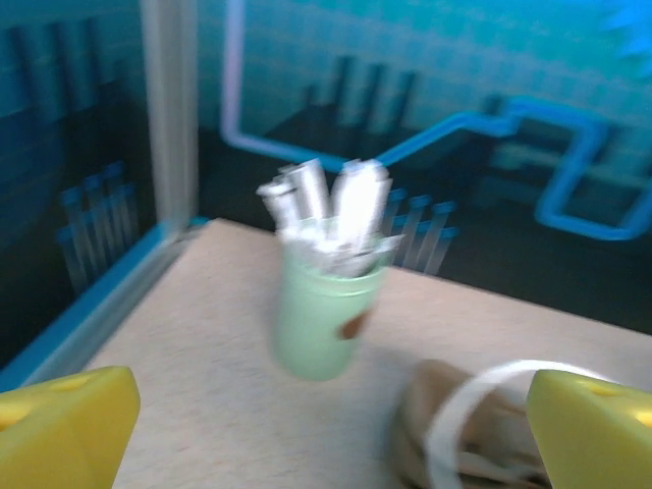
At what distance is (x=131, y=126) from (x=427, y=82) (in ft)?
1.248

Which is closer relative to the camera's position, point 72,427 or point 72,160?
point 72,427

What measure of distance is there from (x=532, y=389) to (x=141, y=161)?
22.21 inches

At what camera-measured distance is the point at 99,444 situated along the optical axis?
80 millimetres

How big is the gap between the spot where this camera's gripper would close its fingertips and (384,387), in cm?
39.8

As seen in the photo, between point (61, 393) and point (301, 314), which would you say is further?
point (301, 314)

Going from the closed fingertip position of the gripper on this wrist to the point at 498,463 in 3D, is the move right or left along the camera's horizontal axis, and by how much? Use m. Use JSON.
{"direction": "right", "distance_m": 0.140}

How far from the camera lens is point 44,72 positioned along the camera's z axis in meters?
0.360

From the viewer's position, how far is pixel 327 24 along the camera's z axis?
19.15 inches

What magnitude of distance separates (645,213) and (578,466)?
1.972 feet

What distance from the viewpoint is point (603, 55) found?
0.448 metres

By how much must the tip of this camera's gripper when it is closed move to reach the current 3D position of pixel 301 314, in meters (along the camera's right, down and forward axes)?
(-0.026, 0.036, 0.304)

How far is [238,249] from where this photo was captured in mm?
620

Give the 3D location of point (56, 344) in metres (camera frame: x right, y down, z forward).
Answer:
(-0.300, 0.113, 0.437)

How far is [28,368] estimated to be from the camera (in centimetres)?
41.0

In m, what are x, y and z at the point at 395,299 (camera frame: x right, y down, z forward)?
(0.104, 0.082, 0.592)

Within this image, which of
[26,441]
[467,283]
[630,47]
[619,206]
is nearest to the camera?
[26,441]

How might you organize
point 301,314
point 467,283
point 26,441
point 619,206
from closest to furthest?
point 26,441 < point 301,314 < point 619,206 < point 467,283

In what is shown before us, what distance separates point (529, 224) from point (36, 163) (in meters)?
0.608

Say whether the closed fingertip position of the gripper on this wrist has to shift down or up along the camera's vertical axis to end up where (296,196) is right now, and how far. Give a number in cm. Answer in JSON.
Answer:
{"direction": "up", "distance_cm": 7.8}

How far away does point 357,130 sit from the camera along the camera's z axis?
0.550 meters

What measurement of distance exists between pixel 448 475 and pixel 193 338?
1.022 feet

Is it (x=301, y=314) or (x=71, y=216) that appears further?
(x=71, y=216)

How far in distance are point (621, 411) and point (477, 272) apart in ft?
1.948

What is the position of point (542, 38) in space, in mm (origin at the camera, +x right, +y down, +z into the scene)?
(249, -236, 450)

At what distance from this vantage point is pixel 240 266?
58.7cm

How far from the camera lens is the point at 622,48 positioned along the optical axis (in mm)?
441
